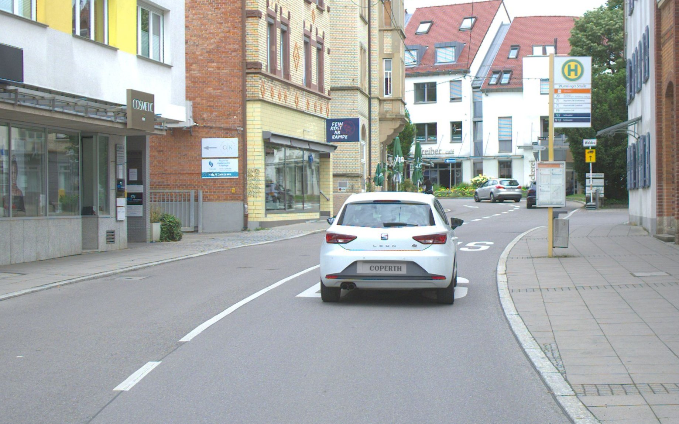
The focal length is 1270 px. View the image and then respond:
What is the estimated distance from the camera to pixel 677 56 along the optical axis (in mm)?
30179

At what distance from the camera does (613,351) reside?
11867 millimetres

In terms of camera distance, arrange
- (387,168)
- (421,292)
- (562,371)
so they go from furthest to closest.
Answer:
(387,168) → (421,292) → (562,371)

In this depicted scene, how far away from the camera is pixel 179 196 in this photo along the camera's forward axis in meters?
40.3

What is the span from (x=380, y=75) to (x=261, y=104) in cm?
2034

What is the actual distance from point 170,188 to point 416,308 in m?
25.2

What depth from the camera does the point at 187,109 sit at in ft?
106

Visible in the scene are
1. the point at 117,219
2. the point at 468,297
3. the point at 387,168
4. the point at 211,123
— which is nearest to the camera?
the point at 468,297

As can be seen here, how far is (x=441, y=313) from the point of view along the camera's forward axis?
15.5m

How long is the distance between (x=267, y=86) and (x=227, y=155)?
2515mm

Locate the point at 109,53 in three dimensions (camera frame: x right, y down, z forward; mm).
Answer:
(-4927, -3374, 27143)

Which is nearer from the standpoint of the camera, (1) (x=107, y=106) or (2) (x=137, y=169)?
(1) (x=107, y=106)

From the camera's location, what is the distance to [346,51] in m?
55.4

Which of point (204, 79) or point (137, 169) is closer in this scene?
point (137, 169)

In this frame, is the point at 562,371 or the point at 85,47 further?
the point at 85,47

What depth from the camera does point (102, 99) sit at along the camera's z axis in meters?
26.9

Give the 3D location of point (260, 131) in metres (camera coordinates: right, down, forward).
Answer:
(-2.47, -2.52, 39.68)

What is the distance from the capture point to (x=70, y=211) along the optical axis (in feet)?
88.8

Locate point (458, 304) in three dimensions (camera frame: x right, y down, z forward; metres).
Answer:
(1.49, 1.16, 15.86)

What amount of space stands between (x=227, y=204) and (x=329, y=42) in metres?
10.3

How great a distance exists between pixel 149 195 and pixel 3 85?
12.2 metres

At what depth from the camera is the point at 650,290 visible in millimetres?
17207

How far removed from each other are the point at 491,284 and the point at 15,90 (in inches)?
334
